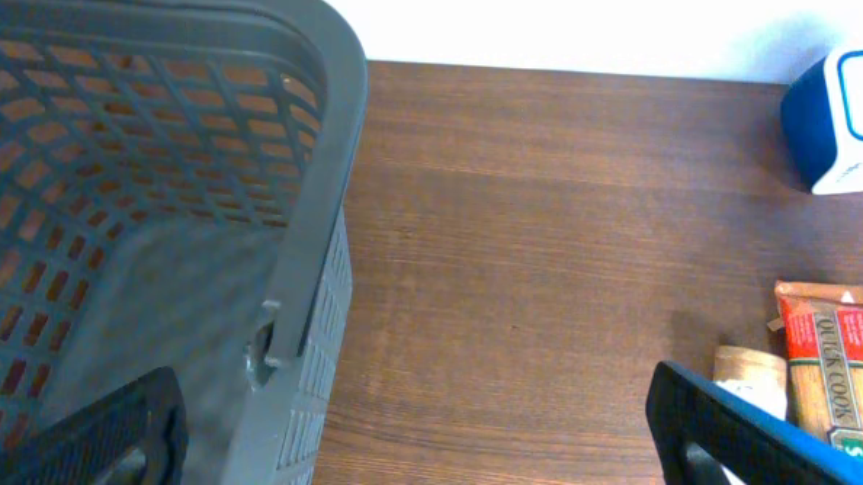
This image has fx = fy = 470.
Q1. How far should the end effector advance along its axis to be level with the grey basket at pixel (208,231), in cm? Return JSON.
A1. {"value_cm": 34.9}

Q2. How far do I shift left or right to line up with the grey basket at pixel (208,231), in cm? Return JSON. Use signs: + is left.
A2. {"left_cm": 21.1}

